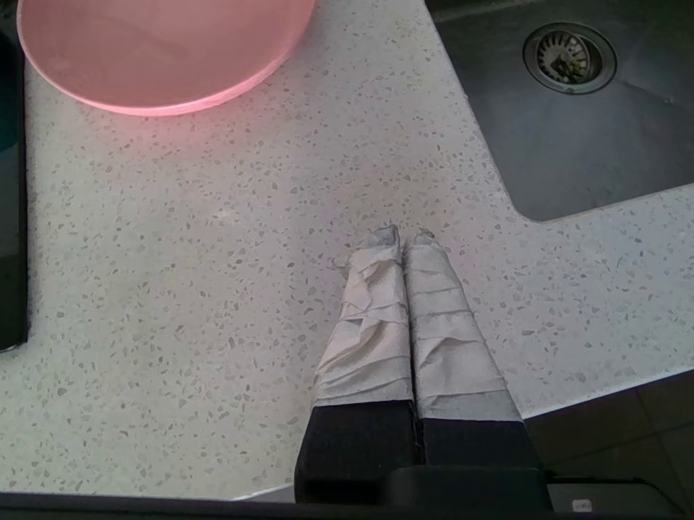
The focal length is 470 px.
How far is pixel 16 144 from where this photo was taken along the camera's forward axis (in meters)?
0.30

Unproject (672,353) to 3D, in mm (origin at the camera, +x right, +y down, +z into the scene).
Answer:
(173, 50, 247)

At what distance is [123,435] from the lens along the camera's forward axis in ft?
0.77

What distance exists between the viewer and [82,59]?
329 millimetres

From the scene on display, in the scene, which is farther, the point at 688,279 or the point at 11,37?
the point at 11,37

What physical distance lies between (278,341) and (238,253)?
0.06 m

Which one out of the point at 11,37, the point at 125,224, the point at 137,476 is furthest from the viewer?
the point at 11,37

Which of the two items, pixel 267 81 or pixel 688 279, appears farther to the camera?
pixel 267 81

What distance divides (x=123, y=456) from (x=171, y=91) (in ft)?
0.76

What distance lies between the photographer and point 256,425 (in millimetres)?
237

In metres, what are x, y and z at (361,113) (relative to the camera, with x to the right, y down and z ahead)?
(0.010, -0.095, 0.308)

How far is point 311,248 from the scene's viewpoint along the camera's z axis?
0.887ft

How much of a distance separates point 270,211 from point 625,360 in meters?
0.21

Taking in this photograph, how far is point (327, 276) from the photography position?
0.26 metres

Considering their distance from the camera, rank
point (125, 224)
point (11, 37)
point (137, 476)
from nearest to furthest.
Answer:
point (137, 476) < point (125, 224) < point (11, 37)

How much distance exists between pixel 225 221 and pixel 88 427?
129 mm

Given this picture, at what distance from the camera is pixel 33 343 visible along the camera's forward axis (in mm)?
251

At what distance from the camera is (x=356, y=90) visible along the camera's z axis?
316mm

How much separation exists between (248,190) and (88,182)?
3.85 inches

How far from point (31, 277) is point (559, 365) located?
0.961 ft

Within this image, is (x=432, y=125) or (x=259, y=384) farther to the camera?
(x=432, y=125)

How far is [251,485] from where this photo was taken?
22.6 cm

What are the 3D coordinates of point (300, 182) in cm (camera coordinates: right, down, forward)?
(-2.8, -4.7, 28.7)
